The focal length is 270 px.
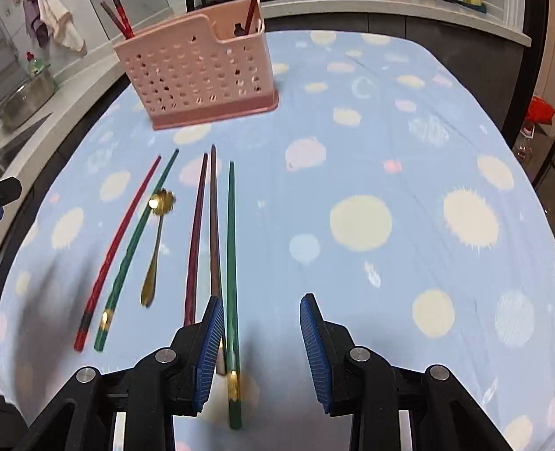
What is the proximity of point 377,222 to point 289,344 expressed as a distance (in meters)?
0.117

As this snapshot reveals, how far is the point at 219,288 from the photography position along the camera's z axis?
19.6cm

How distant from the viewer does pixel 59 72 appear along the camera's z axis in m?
0.666

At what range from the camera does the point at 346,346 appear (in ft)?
0.271

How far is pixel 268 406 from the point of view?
0.468 feet

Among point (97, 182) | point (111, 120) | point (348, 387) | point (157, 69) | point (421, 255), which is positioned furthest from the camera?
point (111, 120)

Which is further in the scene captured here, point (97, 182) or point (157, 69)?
point (97, 182)

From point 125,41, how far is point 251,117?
7.67 inches

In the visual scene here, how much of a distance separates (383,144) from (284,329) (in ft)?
0.674

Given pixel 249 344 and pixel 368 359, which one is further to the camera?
pixel 249 344

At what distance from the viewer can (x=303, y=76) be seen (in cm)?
37.4

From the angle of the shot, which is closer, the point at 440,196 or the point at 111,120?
the point at 440,196

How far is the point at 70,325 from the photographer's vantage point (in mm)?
191

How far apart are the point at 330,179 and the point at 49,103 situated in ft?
2.821

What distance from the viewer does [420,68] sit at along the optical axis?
365 millimetres

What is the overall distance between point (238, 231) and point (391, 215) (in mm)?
127

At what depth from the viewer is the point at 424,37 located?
1.968 ft

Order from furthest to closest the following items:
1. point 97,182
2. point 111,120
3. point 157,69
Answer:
point 111,120 → point 97,182 → point 157,69

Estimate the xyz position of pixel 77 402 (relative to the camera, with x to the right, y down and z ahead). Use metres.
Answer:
(-0.054, 0.048, 0.046)

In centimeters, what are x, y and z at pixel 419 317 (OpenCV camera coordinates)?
(9.9, 6.1, 16.1)

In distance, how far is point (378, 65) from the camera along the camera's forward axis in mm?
376

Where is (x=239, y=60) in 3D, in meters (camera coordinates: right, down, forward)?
(-0.040, -0.189, 0.267)

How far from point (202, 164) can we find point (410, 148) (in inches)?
8.80
